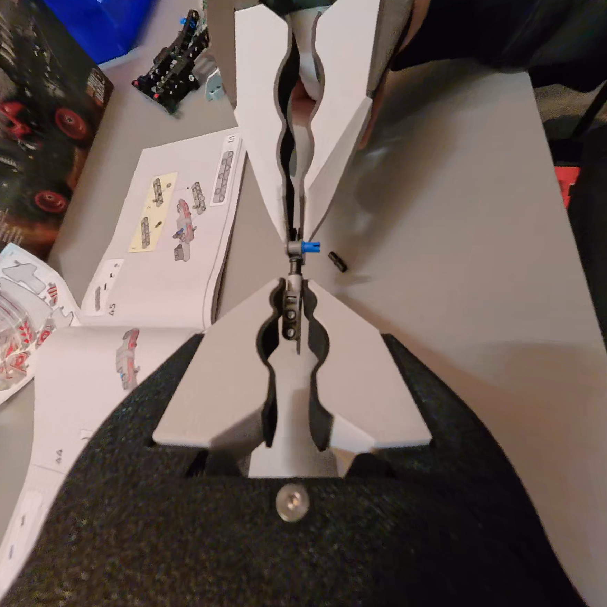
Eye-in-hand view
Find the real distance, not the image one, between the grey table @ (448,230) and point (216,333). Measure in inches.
6.1 inches
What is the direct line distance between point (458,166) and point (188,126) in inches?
10.1 inches
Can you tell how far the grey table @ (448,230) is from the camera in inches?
6.9 inches
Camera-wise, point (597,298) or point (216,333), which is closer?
point (216,333)
